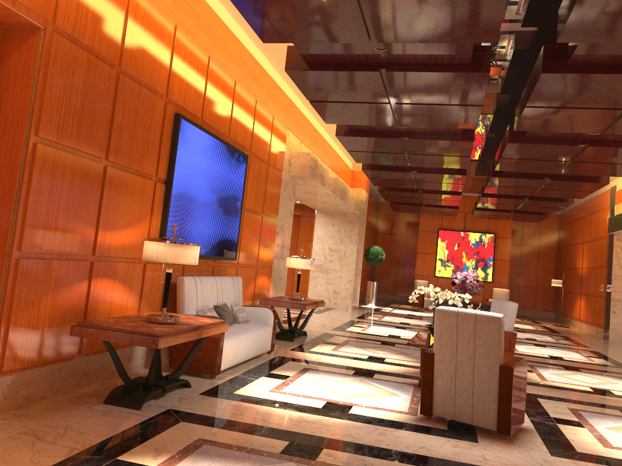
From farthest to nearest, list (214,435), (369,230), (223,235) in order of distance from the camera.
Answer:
(369,230) → (223,235) → (214,435)

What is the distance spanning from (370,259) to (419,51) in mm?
12578

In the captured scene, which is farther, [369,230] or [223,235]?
[369,230]

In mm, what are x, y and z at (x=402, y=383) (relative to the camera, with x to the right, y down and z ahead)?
(1003, 1885, 5903)

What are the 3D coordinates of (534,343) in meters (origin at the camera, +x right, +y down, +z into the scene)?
(4.65, 2.75, 11.19)

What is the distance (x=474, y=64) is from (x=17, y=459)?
16.4ft

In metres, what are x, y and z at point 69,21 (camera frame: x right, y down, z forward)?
(-1.76, -1.38, 3.91)

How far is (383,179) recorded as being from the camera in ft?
41.0

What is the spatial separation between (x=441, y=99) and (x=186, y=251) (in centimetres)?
366

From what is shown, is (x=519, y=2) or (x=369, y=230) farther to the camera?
(x=369, y=230)

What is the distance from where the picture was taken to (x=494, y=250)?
18.9m

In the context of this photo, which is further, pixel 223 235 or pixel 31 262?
pixel 223 235

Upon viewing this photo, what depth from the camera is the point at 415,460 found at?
11.6ft

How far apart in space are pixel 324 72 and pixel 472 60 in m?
1.54

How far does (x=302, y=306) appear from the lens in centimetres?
786

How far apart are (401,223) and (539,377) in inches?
590

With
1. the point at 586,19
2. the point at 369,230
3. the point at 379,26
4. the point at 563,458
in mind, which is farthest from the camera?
the point at 369,230

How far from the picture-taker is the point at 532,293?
67.5 feet

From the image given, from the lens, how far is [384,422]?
4.31m

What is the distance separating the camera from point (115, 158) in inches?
180

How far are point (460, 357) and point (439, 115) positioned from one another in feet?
12.0

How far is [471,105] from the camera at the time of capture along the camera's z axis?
6.51 m

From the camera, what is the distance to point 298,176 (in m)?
9.76
